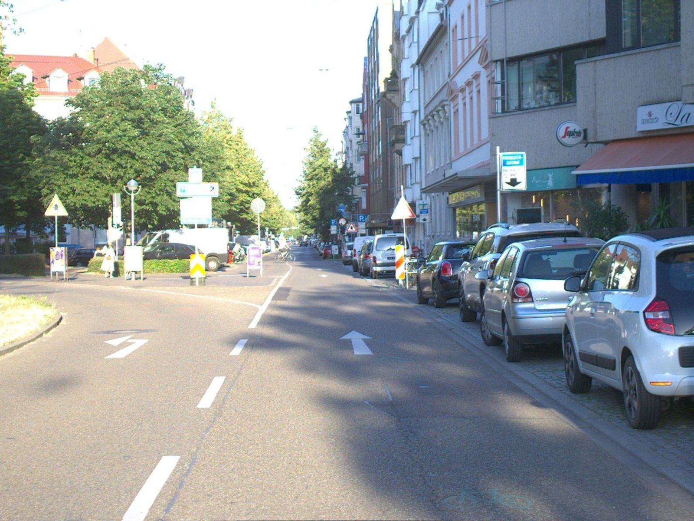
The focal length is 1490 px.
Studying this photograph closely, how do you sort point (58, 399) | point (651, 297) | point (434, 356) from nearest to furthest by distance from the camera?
point (651, 297) → point (58, 399) → point (434, 356)

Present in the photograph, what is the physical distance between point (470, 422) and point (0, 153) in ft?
227

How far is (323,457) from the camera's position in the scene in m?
10.7

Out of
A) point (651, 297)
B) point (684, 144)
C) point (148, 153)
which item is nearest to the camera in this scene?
point (651, 297)

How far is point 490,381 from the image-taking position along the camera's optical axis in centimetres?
1640

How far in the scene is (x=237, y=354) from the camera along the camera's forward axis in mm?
20266

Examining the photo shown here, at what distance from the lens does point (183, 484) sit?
950cm

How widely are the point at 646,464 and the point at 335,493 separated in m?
2.62

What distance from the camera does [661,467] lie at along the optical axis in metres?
10.3

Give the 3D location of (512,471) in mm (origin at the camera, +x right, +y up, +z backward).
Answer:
(1131, -1430, -10188)

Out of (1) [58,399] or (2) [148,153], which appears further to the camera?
(2) [148,153]

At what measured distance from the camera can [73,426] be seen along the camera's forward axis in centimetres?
1261

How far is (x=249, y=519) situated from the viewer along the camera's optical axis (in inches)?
328

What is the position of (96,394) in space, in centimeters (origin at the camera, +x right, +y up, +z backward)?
(-258, -137, -1526)

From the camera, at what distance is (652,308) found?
11855 millimetres

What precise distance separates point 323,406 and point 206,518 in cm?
563

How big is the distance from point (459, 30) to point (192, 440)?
61405 millimetres

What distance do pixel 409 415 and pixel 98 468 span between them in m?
3.80

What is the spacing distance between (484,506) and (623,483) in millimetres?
1294

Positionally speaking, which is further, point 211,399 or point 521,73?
point 521,73

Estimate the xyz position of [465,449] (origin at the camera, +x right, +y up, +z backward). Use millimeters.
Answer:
(894, -1413, -11231)

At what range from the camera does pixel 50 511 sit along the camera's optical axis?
8557 millimetres
